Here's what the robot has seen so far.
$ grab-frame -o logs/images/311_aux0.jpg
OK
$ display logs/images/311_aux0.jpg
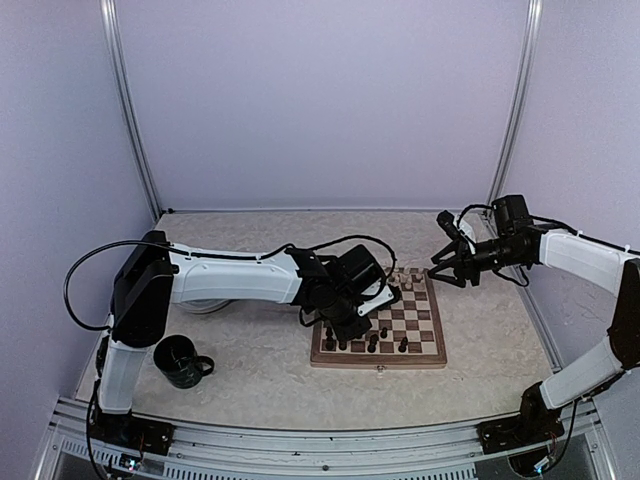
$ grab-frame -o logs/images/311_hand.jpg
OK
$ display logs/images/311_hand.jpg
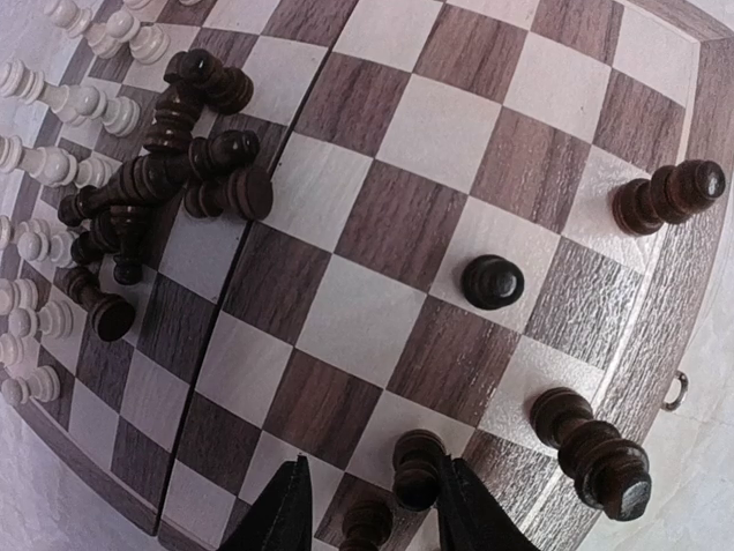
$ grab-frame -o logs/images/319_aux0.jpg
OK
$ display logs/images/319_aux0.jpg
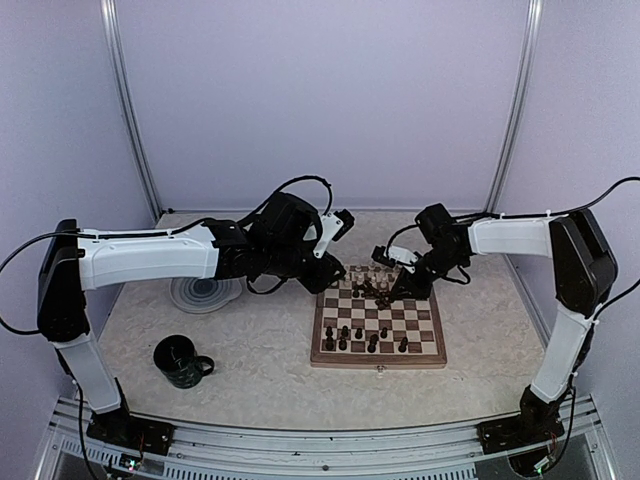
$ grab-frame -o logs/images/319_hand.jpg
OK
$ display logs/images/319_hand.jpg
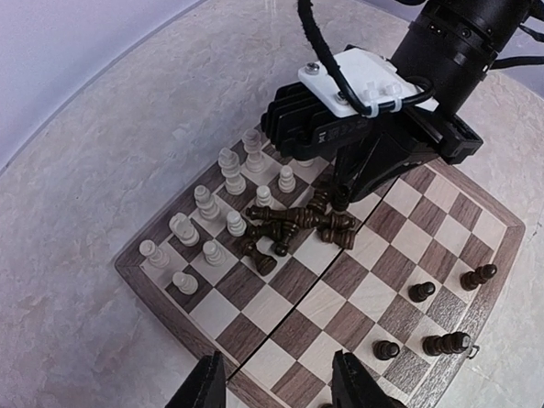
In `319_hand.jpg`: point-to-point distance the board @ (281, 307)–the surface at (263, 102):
0.24 m
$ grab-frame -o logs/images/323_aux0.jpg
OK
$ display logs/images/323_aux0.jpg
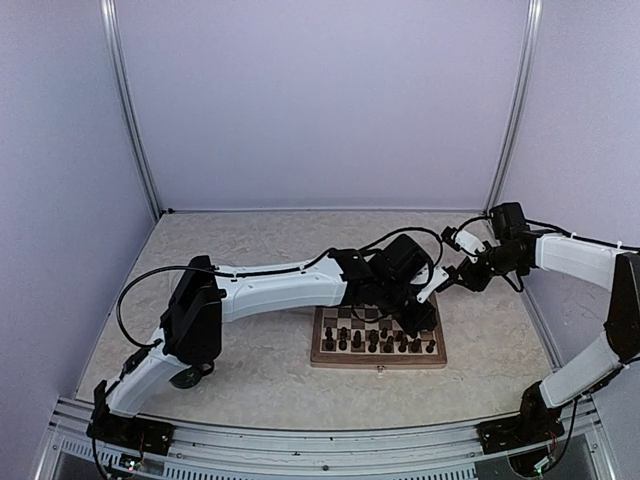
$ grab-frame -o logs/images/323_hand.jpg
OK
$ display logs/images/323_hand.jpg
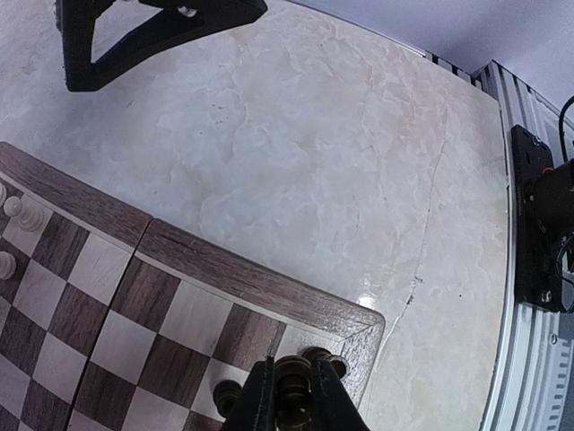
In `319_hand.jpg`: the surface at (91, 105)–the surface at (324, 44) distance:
0.39 m
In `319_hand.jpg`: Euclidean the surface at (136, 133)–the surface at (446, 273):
0.36 m
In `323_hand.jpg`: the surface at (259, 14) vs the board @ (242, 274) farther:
the board @ (242, 274)
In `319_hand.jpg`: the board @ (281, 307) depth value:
0.24 m
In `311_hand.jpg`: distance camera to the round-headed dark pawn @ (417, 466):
0.09 m
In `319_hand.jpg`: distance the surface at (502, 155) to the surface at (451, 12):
0.27 m
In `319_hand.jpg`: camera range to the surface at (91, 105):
0.39 m
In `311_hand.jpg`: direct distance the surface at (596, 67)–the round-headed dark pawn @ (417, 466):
0.13 m
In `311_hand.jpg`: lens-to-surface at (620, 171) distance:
0.10 m
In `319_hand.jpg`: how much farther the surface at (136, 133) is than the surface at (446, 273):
0.12 m
